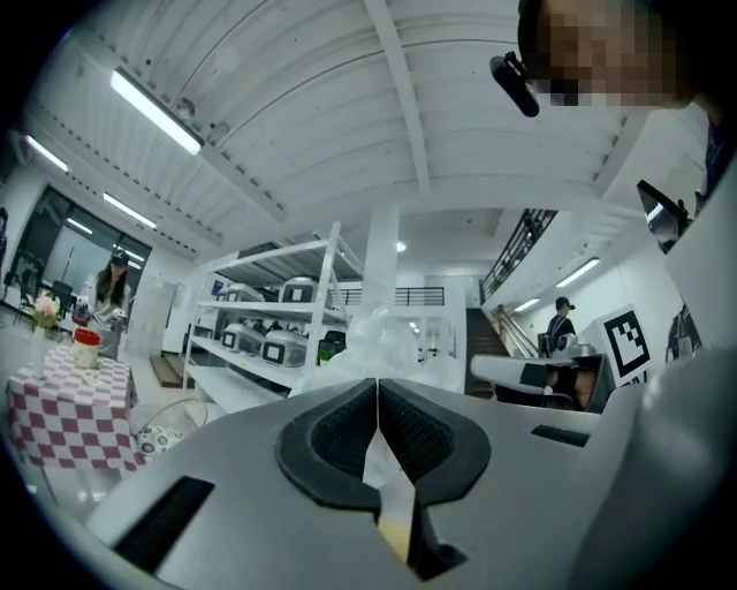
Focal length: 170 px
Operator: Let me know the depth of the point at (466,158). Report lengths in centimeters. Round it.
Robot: Roughly 129 cm.
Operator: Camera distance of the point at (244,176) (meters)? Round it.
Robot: Somewhere near 1.56 m.
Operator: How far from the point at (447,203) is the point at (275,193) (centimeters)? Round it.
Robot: About 206 cm, straight-line.
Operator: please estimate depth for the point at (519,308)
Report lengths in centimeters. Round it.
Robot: 437 cm or so.
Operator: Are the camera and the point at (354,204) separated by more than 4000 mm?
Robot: no
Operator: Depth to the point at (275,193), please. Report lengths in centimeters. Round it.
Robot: Estimated at 189 cm.
